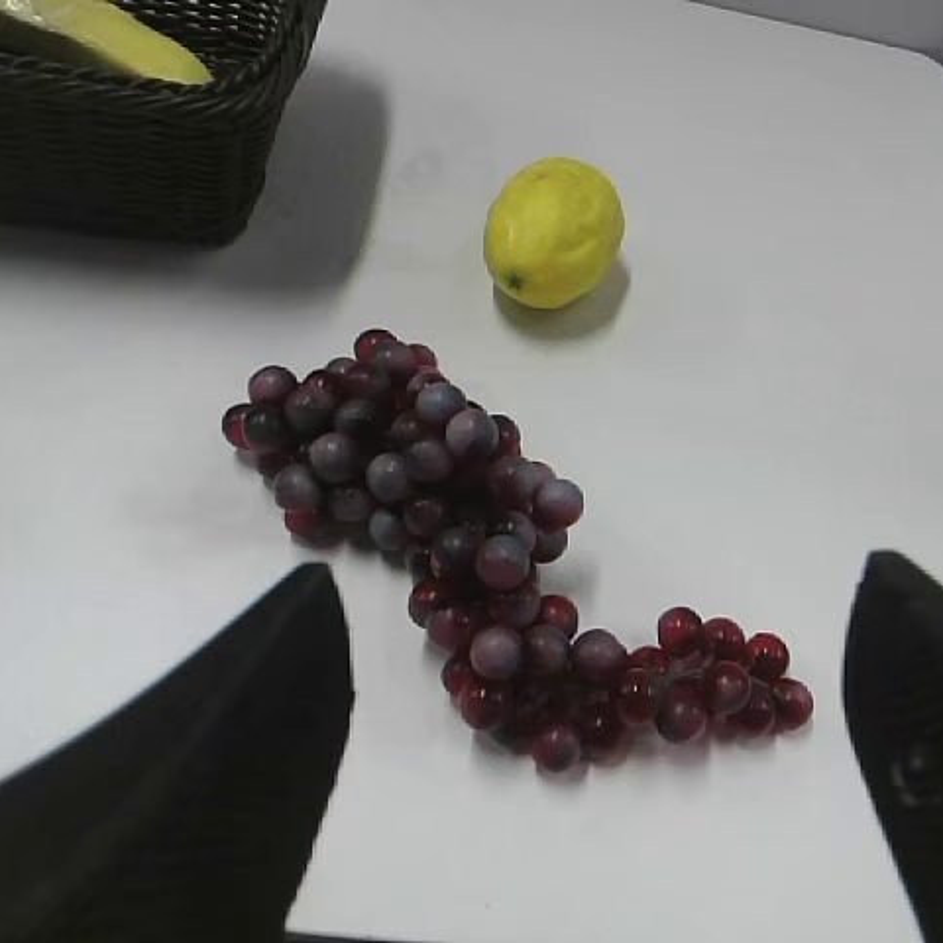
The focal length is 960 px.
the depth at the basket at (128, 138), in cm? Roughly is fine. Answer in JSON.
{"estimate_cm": 36}
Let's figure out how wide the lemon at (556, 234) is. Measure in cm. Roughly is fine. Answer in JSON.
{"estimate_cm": 6}
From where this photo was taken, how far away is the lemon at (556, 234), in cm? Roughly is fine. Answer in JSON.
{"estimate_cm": 40}
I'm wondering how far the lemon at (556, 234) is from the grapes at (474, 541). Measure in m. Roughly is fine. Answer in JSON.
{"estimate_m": 0.15}
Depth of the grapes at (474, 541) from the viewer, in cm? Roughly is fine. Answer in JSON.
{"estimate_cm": 31}
